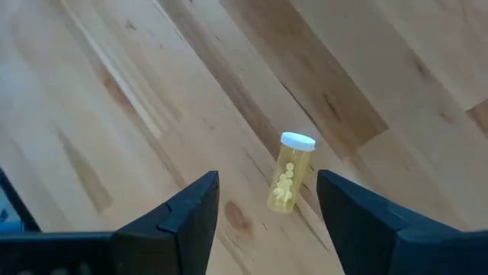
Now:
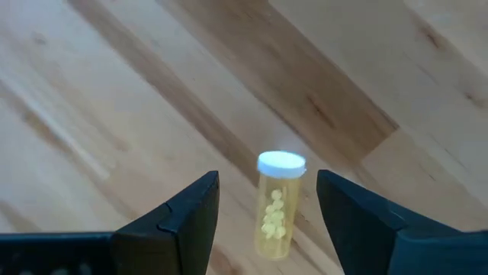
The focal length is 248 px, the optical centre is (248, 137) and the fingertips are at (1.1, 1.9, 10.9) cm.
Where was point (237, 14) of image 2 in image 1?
[283, 29]
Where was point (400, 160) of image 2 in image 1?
[386, 153]
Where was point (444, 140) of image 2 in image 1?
[419, 142]
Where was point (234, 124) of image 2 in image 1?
[266, 108]
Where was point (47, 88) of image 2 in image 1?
[128, 62]
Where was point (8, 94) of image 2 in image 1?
[96, 60]
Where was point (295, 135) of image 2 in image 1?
[311, 122]
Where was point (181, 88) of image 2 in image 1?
[231, 76]
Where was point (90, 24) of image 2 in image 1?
[171, 18]
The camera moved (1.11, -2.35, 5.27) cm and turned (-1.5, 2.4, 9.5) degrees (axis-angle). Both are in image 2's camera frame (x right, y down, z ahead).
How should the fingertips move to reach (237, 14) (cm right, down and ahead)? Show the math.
In image 1: (283, 29)
Lens distortion: small
With the camera's turn undone = (283, 29) rotated by (1.5, -2.4, -9.5) degrees = (254, 18)
Disparity in x = 254 - 237 = 17 px
Pixels from centre = 254 - 248 = 6 px
Depth = (focal length * move right - pixels from centre * move ahead) / disparity = (248 * 1.11 - 6 * 5.27) / 17 = (275.28 - 31.62) / 17 = 243.66 / 17 = 14.3 cm
Right of the camera = (x - centre x) * depth / focal length = (237 - 248) * 14.3 / 248 = -0.6 cm
Down from the camera = (y - centre y) * depth / focal length = (14 - 137) * 14.3 / 248 = -7.1 cm
Offset = (right, down, depth) - fingertips = (-0.6, -7.1, 14.3) - (1.1, 1.9, 10.9) = (-1.7, -9.0, 3.4) cm
Would the fingertips close on that exact spot? no
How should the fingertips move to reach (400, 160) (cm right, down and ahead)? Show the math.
In image 1: (386, 153)
Lens distortion: small
With the camera's turn undone = (386, 153) rotated by (1.5, -2.4, -9.5) degrees = (373, 125)
Disparity in y = 125 - 160 = -35 px
Pixels from centre = 125 - 137 = -12 px
Depth = (focal length * move down - pixels from centre * move ahead) / disparity = (248 * (-2.35) - (-12) * 5.27) / (-35) = (-582.8 - (-63.24)) / (-35) = -519.56 / (-35) = 14.8 cm
Right of the camera = (x - centre x) * depth / focal length = (400 - 248) * 14.8 / 248 = 9.1 cm
Down from the camera = (y - centre y) * depth / focal length = (160 - 137) * 14.8 / 248 = 1.4 cm
Offset = (right, down, depth) - fingertips = (9.1, 1.4, 14.8) - (1.1, 1.9, 10.9) = (8.0, -0.5, 3.9) cm
Would the fingertips close on that exact spot? no
